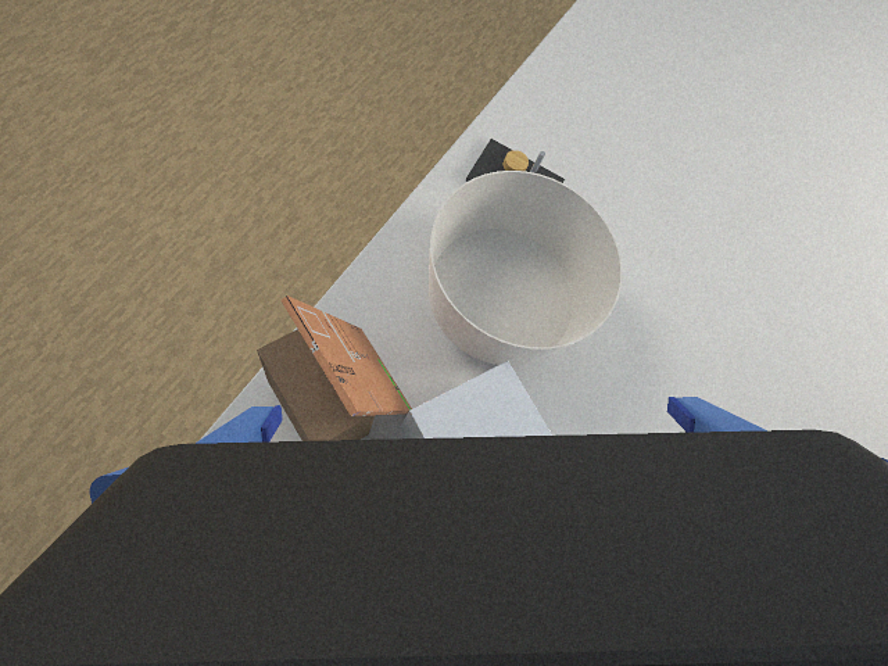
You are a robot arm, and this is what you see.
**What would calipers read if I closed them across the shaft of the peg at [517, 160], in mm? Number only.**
27

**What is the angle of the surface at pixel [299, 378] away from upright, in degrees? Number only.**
90

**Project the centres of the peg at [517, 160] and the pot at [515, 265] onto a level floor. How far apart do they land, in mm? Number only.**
163

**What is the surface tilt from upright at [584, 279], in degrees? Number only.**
8

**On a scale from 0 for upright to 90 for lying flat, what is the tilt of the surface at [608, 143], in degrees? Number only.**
90

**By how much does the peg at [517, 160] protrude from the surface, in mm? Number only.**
11

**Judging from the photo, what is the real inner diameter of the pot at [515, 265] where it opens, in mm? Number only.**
182

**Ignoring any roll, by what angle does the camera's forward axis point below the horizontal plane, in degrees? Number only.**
67

